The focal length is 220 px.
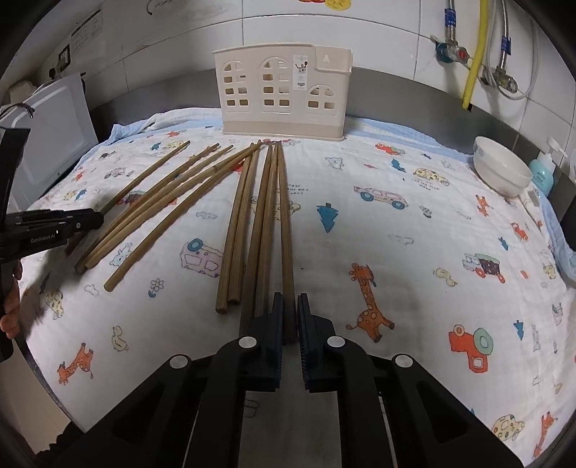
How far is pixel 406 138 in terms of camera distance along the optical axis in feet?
1.064

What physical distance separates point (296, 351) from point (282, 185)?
143 mm

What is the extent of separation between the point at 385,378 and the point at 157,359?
4.67 inches

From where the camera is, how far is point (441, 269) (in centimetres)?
14.0

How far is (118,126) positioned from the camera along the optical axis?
15.39 inches

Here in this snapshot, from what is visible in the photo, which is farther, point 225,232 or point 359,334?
point 225,232

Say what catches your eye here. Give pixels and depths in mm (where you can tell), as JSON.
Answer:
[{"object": "cream plastic utensil holder", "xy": [283, 97], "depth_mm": 252}, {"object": "white cloth", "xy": [414, 252], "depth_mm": 152}, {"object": "white bowl", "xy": [502, 169]}]

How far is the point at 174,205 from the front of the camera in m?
0.193

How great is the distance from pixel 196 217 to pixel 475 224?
28.3 cm

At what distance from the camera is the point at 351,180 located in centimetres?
21.4

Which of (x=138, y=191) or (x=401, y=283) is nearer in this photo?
(x=401, y=283)

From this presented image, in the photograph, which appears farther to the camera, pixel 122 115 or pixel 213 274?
pixel 122 115

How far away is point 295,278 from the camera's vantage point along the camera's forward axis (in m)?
0.139

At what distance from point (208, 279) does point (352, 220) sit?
11.9cm

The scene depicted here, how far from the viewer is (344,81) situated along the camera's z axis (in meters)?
0.223

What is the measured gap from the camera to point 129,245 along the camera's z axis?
0.522 ft

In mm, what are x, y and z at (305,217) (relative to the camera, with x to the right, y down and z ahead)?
(15, -22, 176)

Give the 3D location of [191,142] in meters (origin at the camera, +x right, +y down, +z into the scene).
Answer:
(-0.153, -0.163, 0.301)
